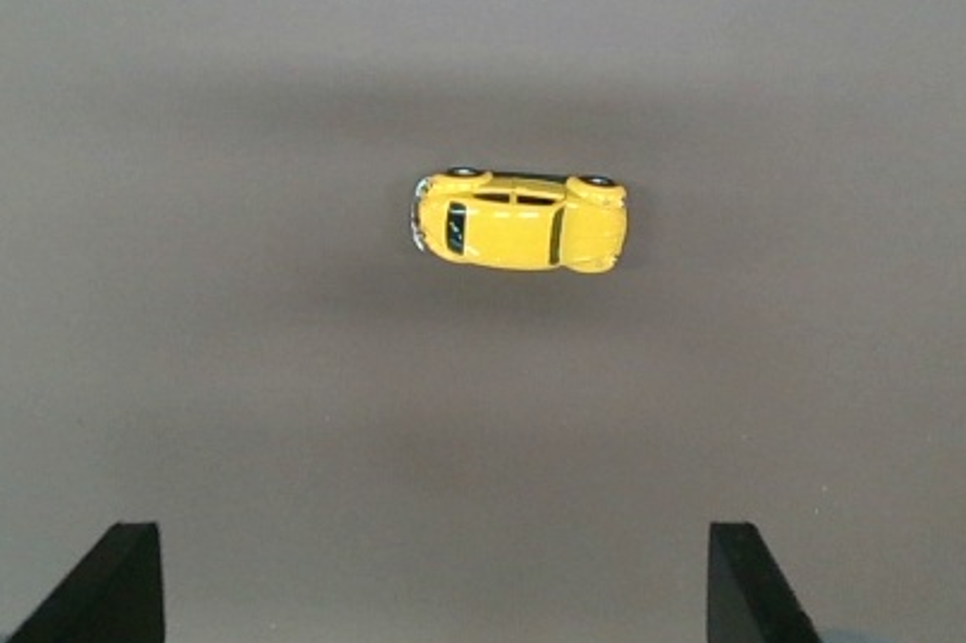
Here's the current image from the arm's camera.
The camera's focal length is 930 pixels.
Question: Depth to the car, please. Round it. Don't use digits.
Answer: eighteen inches

Question: Which way should I jog the tool to line it up with the car, left or right?
Answer: right

Question: Up or down relative to the camera picture to get the arm pointing at the car?
Answer: up

